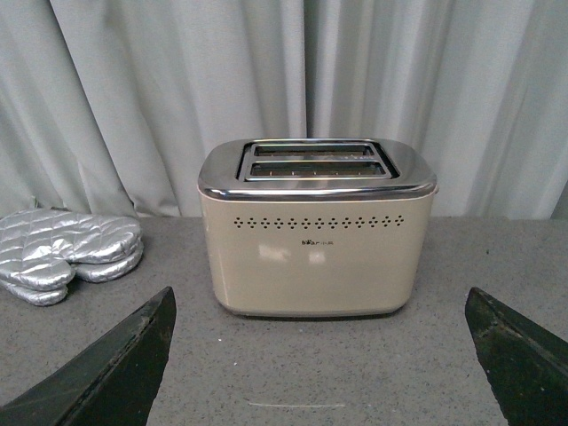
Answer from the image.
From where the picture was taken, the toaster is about 348 mm away.
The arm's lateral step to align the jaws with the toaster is 23 mm right.
